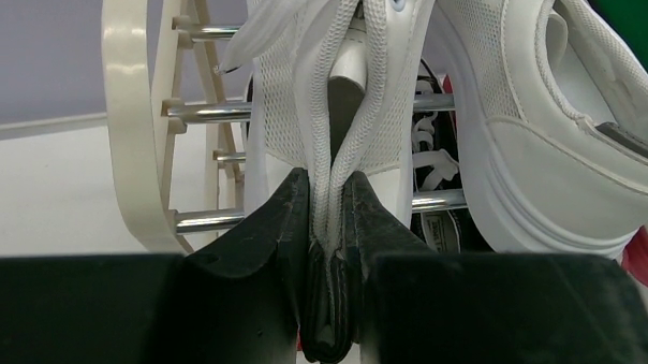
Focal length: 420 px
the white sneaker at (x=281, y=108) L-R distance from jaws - left 1.6 cm
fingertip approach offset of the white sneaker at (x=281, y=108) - 1.2 cm
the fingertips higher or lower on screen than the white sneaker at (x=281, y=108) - lower
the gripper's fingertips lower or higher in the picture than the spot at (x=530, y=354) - higher
